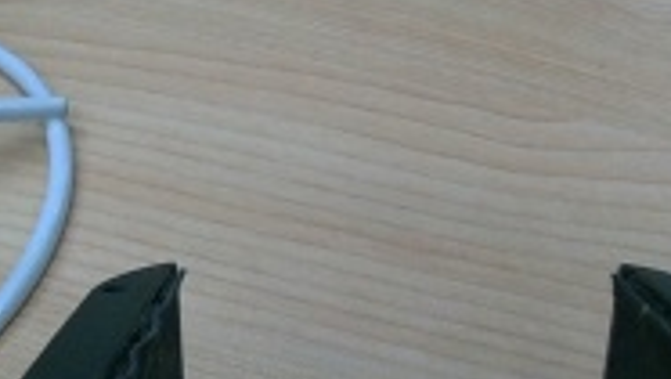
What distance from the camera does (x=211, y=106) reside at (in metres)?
0.204

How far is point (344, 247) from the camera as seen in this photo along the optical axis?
174 mm

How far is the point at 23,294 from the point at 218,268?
0.135 feet

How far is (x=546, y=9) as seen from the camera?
231 millimetres

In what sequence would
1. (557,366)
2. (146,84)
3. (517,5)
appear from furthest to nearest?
1. (517,5)
2. (146,84)
3. (557,366)

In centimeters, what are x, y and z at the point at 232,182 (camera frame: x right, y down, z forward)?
(-2.4, -0.1, 18.7)

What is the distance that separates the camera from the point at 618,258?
0.563 ft

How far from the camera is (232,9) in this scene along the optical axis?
232 mm

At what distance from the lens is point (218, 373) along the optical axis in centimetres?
15.3

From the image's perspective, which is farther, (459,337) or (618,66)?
(618,66)

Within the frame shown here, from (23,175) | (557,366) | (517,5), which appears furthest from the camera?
(517,5)

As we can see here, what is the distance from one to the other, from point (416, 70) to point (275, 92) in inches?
1.49

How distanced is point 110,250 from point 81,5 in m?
0.093

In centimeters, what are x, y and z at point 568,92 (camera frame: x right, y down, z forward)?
(6.0, -2.5, 20.7)

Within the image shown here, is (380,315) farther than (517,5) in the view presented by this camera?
No

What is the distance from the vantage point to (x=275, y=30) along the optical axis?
0.738 ft

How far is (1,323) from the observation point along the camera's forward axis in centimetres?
15.9

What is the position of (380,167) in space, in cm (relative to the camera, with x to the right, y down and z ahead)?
(1.1, -0.5, 19.0)

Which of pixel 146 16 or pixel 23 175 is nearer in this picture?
pixel 23 175

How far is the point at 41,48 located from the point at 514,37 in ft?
0.428

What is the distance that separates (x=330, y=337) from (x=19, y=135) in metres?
0.097

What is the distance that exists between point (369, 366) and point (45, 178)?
0.091m

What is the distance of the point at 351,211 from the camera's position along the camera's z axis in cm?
18.1
